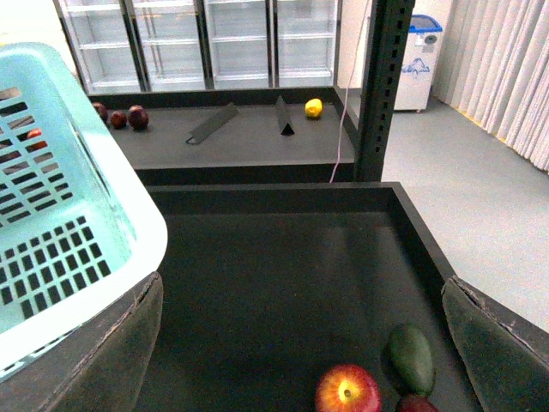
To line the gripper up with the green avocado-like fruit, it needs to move 176 mm right.
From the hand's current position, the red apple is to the right.
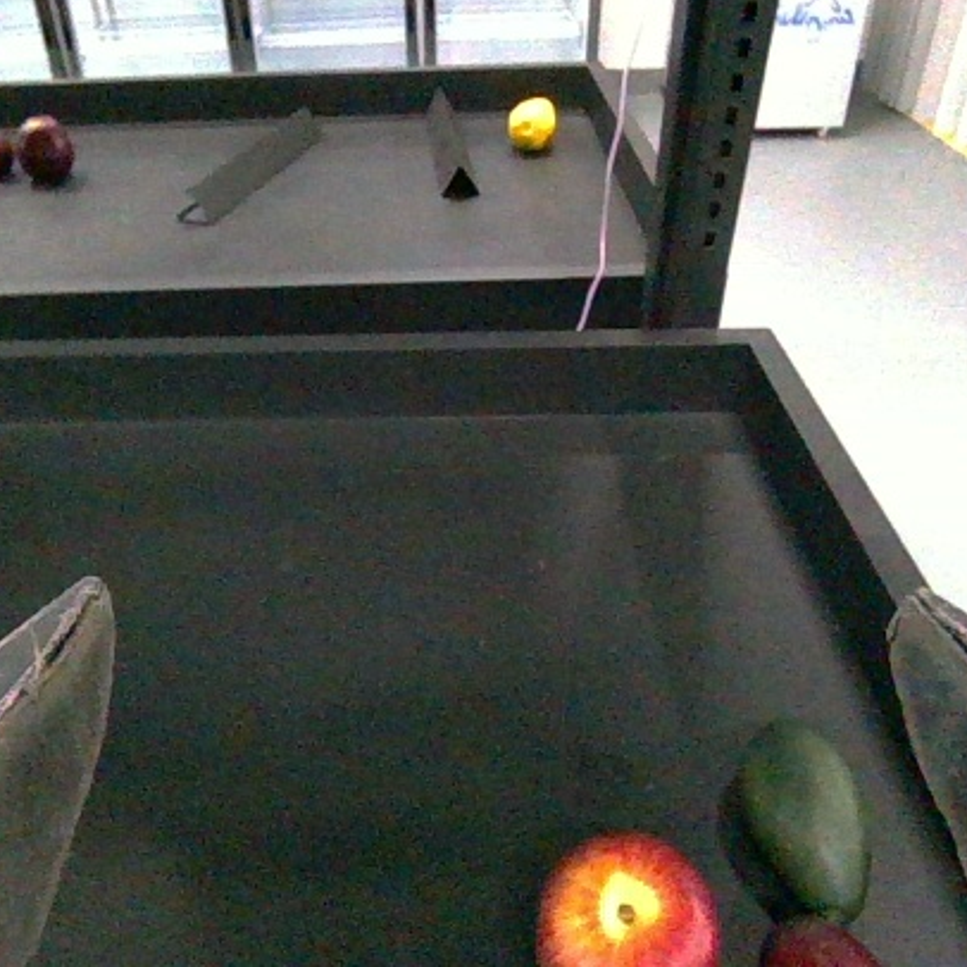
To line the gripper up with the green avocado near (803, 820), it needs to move 175 mm right.
